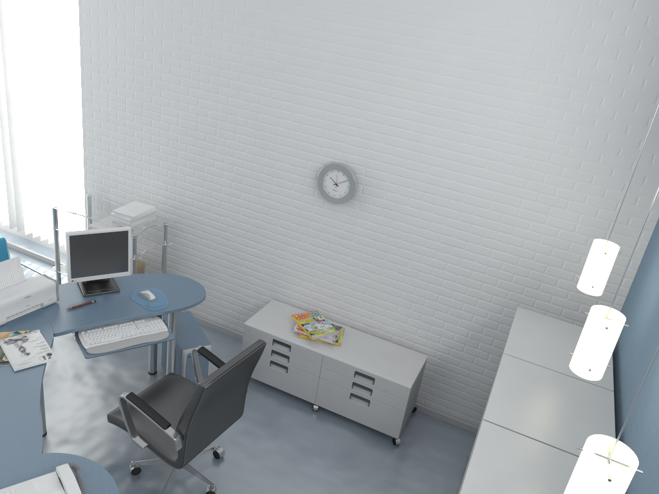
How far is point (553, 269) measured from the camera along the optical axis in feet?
11.3

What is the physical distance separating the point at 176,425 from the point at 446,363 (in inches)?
73.6

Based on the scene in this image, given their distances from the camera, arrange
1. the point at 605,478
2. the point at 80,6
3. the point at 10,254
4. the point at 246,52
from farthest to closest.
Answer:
the point at 10,254
the point at 80,6
the point at 246,52
the point at 605,478

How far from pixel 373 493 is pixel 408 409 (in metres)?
0.64

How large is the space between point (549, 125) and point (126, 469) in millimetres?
3112

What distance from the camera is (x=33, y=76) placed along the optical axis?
15.7ft

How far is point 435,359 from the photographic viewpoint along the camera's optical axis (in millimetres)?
3989

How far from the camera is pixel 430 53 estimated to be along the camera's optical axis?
11.0ft

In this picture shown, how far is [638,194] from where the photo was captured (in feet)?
10.3

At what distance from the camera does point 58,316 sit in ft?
10.7

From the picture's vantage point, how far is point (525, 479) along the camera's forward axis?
82.2 inches

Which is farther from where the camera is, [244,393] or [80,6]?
[80,6]

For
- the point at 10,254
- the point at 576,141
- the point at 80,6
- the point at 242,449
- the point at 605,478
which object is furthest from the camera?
the point at 10,254

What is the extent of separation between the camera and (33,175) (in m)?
5.17

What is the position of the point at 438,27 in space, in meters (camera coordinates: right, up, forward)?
(0.63, 1.26, 3.28)

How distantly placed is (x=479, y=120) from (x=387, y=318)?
151cm

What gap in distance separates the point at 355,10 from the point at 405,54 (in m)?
0.41

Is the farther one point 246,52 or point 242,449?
point 246,52

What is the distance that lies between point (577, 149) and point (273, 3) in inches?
81.4

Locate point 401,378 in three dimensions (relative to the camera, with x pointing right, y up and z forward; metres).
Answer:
(0.46, -0.84, 3.66)

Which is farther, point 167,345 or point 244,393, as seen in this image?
point 167,345

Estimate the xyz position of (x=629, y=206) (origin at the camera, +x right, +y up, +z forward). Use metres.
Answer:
(1.67, 0.22, 3.17)

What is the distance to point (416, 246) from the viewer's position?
377 centimetres
